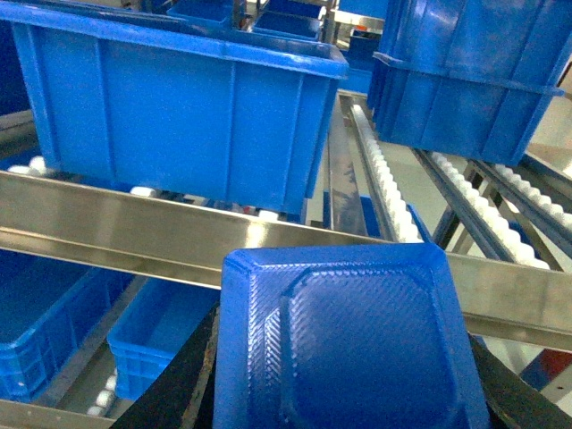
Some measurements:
Tell me how far into the scene pixel (364, 374) sits, measured from the camera. (Unit: cm) Digits only.

6.3

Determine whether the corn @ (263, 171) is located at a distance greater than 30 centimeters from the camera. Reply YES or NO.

not in frame

